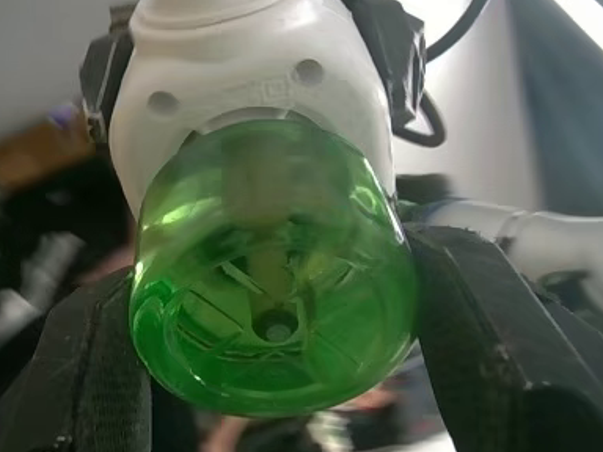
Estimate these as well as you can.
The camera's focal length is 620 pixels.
The estimated width of the green bottle at (275, 289) is 4 cm.
